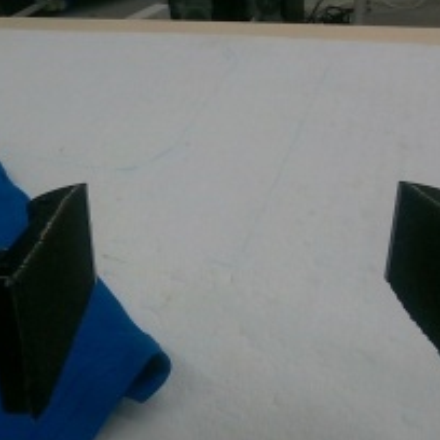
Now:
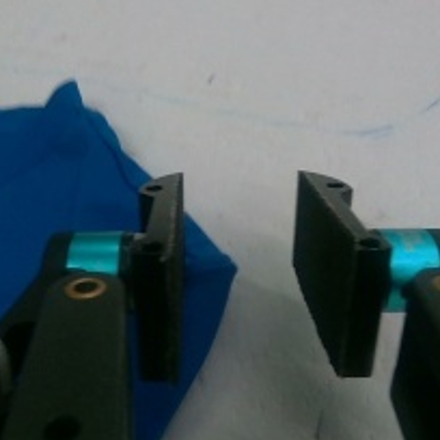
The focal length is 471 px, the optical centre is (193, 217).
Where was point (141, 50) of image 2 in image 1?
[30, 136]
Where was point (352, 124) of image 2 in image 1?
[120, 166]
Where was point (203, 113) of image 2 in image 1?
[53, 163]
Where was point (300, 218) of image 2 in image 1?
on the gripper
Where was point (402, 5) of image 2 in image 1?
[161, 117]
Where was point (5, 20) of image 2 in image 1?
out of view
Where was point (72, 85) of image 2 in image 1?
out of view
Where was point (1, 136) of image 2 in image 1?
out of view
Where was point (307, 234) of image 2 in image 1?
on the gripper
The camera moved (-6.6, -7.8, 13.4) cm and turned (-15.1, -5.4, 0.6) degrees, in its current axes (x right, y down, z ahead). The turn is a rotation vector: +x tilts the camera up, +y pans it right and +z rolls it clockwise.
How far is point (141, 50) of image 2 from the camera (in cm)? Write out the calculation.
Same point in image 1: (30, 136)
Lens distortion: small
Without the rotation = (30, 136) rotated by (15.1, 5.4, -0.6) degrees = (66, 5)
Shift in x = 66 - 141 = -75 px
Pixels from centre = 66 - 193 = -127 px
Depth = (focal length * move right - pixels from centre * move ahead) / shift = (471 * (-6.6) - (-127) * 13.4) / (-75) = (-3108.6 - (-1701.8)) / (-75) = -1406.8 / (-75) = 18.8 cm
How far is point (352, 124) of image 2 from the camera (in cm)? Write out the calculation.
Same point in image 1: (120, 166)
Lens distortion: small
Without the rotation = (120, 166) rotated by (15.1, 5.4, -0.6) degrees = (161, 35)
Shift in x = 161 - 352 = -191 px
Pixels from centre = 161 - 193 = -32 px
Depth = (focal length * move right - pixels from centre * move ahead) / shift = (471 * (-6.6) - (-32) * 13.4) / (-191) = (-3108.6 - (-428.8)) / (-191) = -2679.8 / (-191) = 14.0 cm
